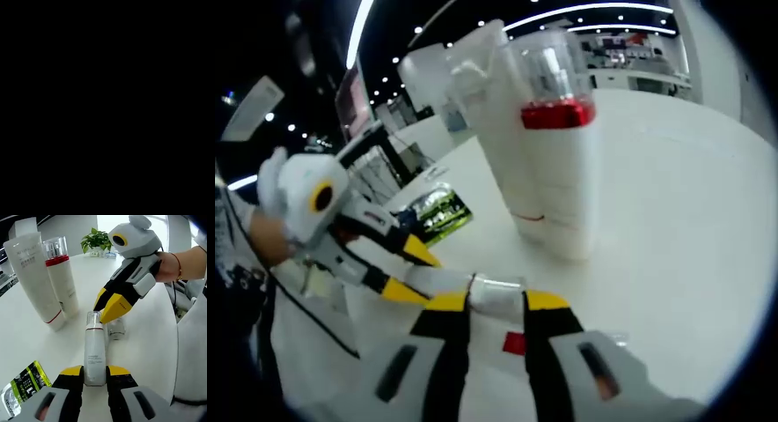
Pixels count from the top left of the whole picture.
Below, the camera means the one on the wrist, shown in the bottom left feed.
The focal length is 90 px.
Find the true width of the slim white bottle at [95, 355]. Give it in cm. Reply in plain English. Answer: The slim white bottle at [95, 355] is roughly 2.6 centimetres across.
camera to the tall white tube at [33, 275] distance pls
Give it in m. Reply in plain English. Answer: In this image, the depth of the tall white tube at [33, 275] is roughly 0.089 metres.
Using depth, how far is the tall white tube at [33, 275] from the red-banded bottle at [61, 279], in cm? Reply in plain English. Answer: Between the tall white tube at [33, 275] and the red-banded bottle at [61, 279], the distance is 5.1 centimetres.
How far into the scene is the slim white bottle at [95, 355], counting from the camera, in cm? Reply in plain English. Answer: From the lens, the slim white bottle at [95, 355] is about 10.5 centimetres away.
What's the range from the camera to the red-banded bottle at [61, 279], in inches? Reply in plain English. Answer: The camera sees the red-banded bottle at [61, 279] at a depth of 5.2 inches.
